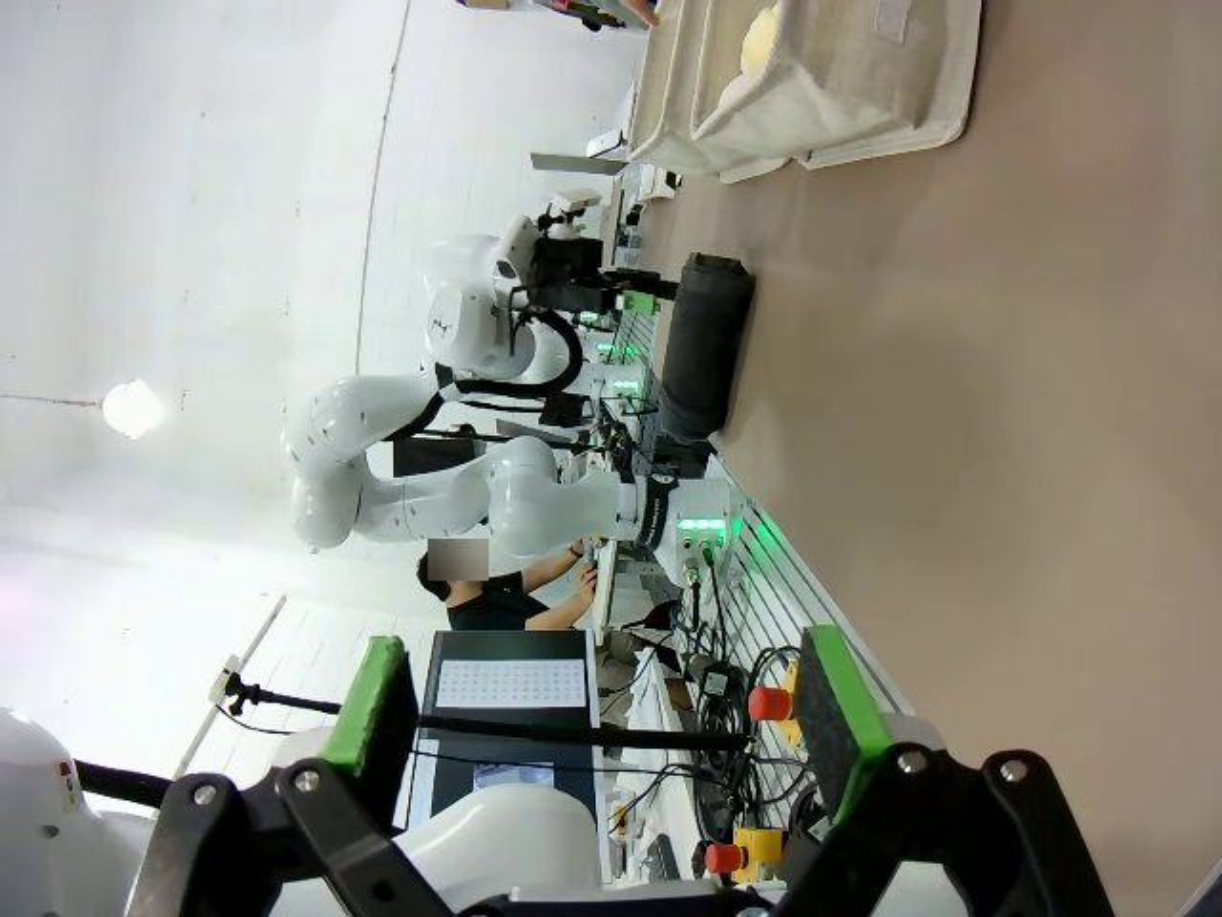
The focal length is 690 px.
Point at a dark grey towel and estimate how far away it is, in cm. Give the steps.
Position in the image: (701, 342)
Opposite edges: (682, 443), (723, 256)
Size in pixels = √((723 − 682)² + (443 − 256)²) = 191 px
Physical size ≈ 21.5 cm
Distance from the camera = focal length × physical size ÷ size in pixels = 690 × 21.5 ÷ 191 = 77.7 cm
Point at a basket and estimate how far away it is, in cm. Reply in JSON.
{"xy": [869, 86], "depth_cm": 34.5}
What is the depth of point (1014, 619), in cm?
27.9
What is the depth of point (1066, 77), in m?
0.251
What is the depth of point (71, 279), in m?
3.647
